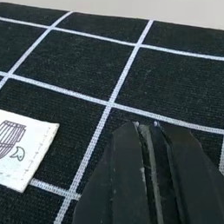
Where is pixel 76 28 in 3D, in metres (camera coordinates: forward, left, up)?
(0.152, 0.016, 0.037)

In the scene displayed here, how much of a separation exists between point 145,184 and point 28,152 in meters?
0.054

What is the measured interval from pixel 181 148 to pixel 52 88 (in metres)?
0.064

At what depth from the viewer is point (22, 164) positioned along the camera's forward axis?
10.6 centimetres

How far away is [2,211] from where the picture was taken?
96 mm

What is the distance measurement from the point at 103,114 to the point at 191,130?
2.9 cm

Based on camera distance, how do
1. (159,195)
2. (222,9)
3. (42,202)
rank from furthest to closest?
(222,9)
(42,202)
(159,195)

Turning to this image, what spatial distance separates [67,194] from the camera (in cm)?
9.8

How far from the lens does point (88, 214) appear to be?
6.3cm

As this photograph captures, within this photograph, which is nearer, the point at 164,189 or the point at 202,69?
the point at 164,189

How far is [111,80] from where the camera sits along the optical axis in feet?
0.417

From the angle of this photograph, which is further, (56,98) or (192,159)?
(56,98)

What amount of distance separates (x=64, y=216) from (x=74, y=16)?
98 mm

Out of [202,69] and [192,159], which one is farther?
[202,69]

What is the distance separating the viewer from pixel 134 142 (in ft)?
0.273

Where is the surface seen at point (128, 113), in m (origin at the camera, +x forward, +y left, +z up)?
(0.116, -0.006, 0.000)

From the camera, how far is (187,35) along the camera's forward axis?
146 millimetres

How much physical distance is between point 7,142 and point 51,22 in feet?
0.224

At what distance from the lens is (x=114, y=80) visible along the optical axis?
0.127 m

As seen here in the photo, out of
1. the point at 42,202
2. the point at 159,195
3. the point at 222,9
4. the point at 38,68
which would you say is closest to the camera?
the point at 159,195

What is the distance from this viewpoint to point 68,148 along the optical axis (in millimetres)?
109

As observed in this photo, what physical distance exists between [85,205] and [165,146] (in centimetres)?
2.6

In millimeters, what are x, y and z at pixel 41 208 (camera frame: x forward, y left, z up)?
(94, 19, -26)
